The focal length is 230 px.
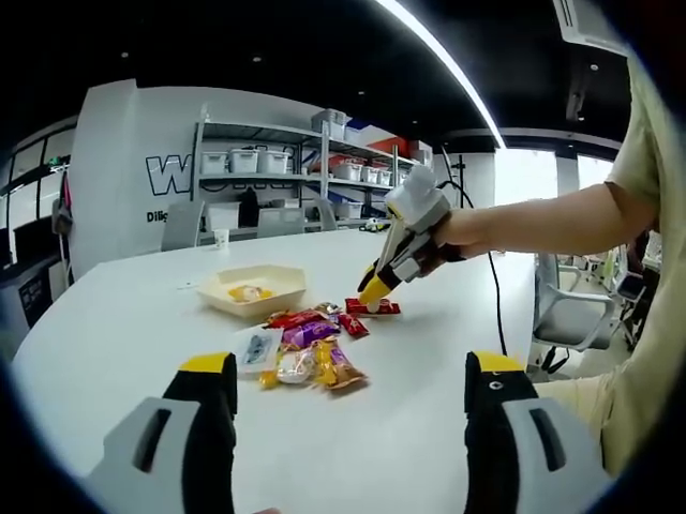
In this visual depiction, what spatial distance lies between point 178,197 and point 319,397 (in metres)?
2.763

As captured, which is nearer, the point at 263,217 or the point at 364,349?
the point at 364,349

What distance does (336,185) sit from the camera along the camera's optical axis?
11.007 ft

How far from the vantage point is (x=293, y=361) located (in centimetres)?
19.9

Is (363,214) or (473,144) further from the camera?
(473,144)

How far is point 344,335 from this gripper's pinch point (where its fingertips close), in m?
0.170

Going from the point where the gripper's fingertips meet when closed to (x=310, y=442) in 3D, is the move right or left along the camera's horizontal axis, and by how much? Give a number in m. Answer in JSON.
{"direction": "left", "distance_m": 0.026}

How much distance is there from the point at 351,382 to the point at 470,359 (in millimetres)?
134

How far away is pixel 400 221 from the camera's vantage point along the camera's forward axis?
30.5cm

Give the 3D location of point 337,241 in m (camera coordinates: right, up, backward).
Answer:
(-0.052, 0.073, -1.057)

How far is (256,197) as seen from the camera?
2467 millimetres

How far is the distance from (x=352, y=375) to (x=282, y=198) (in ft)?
8.979

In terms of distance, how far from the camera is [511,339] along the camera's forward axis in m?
0.239

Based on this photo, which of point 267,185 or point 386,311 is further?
point 267,185

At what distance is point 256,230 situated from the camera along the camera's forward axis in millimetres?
2109

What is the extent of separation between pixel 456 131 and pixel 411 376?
5489 millimetres

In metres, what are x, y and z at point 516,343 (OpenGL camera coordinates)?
(0.229, -0.117, -0.230)

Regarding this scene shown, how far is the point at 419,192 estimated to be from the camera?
0.267 m

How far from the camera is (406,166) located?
13.120 feet

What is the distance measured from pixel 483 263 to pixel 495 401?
70.7 cm

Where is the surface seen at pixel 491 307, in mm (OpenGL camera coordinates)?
(260, -92, -345)

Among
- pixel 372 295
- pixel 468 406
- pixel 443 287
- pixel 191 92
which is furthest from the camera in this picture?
pixel 191 92

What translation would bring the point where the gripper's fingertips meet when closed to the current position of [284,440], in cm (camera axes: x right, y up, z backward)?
(-4.5, -8.8, 0.0)

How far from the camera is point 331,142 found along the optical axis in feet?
9.232

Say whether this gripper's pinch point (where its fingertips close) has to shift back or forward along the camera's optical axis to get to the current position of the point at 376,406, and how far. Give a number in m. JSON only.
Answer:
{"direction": "forward", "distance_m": 0.042}

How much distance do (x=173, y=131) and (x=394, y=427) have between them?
311.7 cm

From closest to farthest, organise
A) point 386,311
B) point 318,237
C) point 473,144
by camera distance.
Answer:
1. point 386,311
2. point 318,237
3. point 473,144
